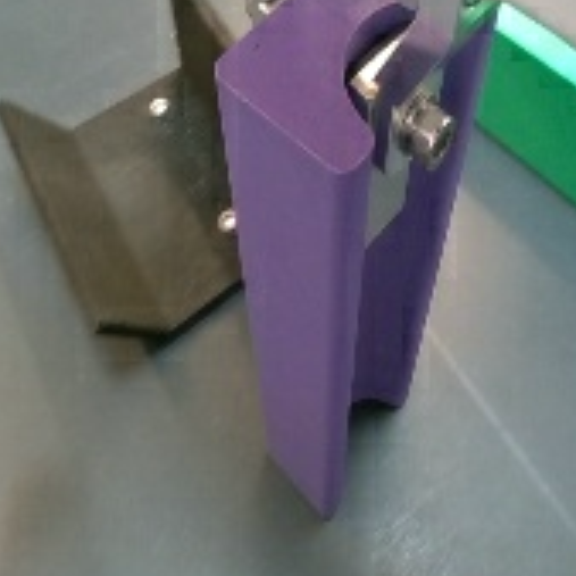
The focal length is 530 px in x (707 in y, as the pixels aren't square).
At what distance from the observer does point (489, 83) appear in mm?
289

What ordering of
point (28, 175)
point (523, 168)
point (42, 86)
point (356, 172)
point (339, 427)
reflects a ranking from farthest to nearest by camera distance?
point (42, 86) > point (523, 168) > point (28, 175) > point (339, 427) > point (356, 172)

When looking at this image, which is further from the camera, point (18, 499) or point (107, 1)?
point (107, 1)

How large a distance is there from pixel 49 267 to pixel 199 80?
0.364 ft

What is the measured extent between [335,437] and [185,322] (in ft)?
0.305

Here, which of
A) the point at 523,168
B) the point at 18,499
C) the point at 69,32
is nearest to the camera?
the point at 18,499

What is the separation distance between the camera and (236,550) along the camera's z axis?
0.701ft

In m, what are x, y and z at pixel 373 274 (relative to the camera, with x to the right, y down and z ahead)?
(0.032, -0.004, 0.198)

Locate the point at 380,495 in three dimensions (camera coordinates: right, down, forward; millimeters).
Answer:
(39, 65, 221)

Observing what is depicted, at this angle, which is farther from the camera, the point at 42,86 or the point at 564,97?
the point at 42,86

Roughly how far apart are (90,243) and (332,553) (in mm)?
147

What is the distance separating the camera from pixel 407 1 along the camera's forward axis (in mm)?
127

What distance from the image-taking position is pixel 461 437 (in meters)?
0.231

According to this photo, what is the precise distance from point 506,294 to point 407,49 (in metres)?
0.166

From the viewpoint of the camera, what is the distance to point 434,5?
0.119 m

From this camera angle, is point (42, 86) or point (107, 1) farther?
point (107, 1)

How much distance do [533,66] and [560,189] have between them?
0.180ft

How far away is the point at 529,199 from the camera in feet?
0.936

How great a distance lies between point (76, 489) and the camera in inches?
8.88

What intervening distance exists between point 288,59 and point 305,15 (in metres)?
0.012

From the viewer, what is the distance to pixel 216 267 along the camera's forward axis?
0.262m

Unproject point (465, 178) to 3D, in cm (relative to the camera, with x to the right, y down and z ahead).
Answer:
(9.9, -4.6, 29.2)

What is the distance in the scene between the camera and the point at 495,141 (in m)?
0.303
